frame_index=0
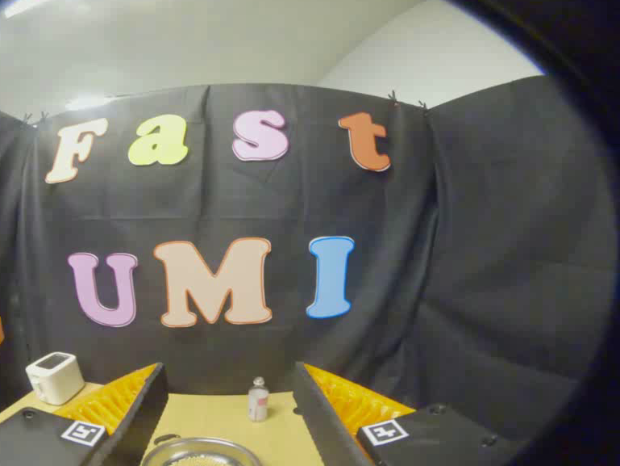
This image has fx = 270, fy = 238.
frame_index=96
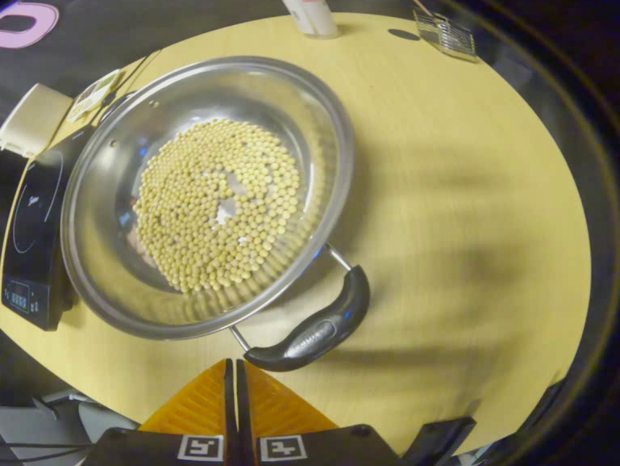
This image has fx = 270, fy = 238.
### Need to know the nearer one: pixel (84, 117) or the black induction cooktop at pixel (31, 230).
black induction cooktop at pixel (31, 230)

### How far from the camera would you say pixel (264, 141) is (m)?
0.233

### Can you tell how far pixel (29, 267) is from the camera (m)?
0.198

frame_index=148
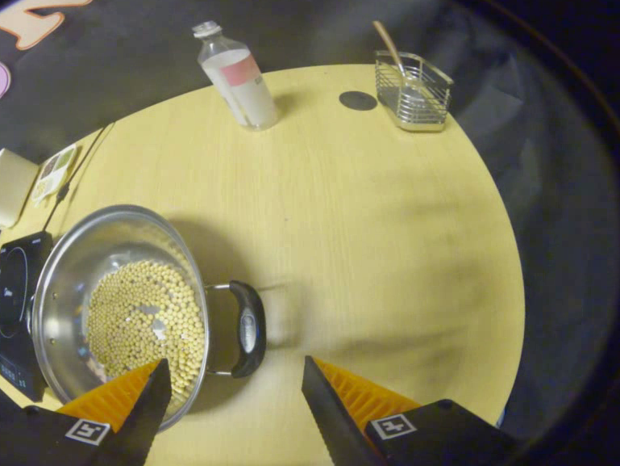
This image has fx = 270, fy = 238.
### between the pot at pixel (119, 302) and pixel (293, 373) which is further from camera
pot at pixel (119, 302)

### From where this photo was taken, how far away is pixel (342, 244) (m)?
0.250

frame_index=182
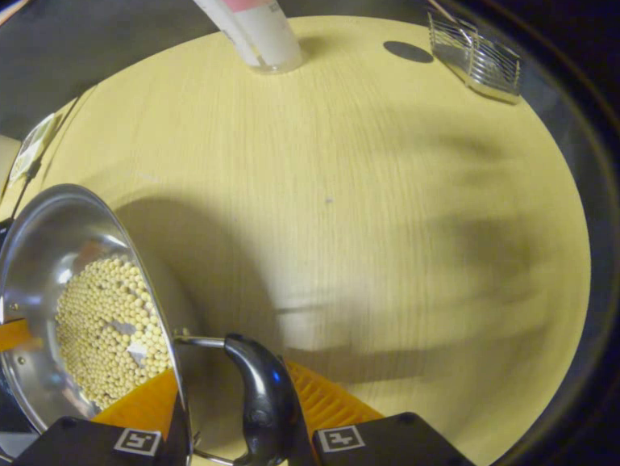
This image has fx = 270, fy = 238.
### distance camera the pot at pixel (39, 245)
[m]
0.133

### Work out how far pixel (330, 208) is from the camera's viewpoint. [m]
0.161

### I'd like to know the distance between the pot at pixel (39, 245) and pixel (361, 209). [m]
0.266

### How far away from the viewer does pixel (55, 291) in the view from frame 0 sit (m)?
0.560

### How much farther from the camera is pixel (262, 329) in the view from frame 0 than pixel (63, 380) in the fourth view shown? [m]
0.643

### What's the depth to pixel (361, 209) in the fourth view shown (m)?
0.159

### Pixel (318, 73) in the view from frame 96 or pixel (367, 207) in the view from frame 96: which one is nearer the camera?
pixel (367, 207) in the view from frame 96

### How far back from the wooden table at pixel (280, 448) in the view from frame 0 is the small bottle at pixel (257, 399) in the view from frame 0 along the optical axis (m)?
0.125

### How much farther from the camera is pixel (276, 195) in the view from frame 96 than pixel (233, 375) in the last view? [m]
0.084

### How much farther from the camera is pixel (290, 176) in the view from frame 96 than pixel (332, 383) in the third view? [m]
0.112

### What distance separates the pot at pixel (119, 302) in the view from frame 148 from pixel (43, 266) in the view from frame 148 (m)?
0.182

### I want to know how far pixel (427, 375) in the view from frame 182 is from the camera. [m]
0.125

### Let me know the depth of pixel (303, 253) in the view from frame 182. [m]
0.156

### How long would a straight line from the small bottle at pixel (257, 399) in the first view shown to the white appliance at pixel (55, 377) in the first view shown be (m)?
0.684

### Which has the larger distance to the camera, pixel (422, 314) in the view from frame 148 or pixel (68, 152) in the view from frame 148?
pixel (68, 152) in the view from frame 148

